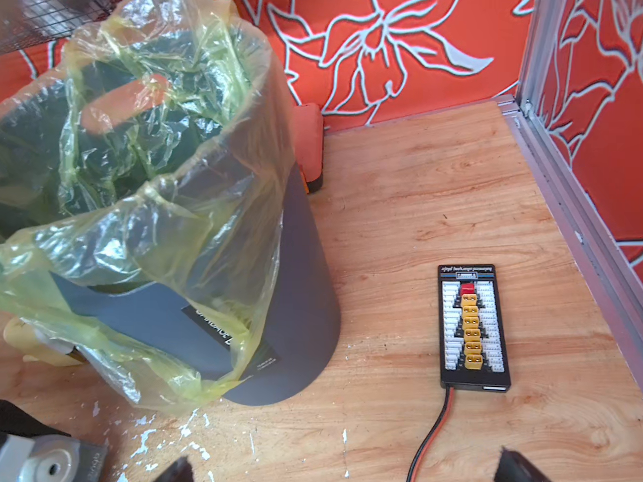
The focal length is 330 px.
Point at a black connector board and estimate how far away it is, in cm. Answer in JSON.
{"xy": [476, 369], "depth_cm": 34.7}
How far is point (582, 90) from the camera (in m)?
0.490
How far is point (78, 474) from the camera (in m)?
0.323
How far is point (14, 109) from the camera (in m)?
0.257
